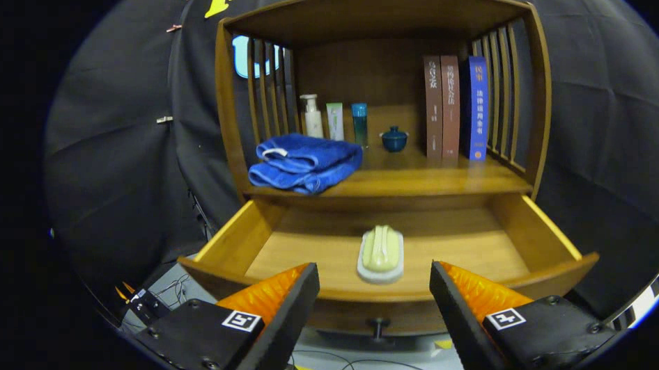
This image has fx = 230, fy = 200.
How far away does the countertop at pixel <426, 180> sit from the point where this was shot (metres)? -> 0.373 metres
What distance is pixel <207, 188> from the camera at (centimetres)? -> 127.3 centimetres
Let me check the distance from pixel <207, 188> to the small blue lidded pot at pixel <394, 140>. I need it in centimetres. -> 119.4 centimetres
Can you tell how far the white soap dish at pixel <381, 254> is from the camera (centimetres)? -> 33.0 centimetres
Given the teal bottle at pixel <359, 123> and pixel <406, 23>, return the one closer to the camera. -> Pixel <406, 23>
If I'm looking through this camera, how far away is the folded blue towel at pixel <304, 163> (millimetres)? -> 410 millimetres
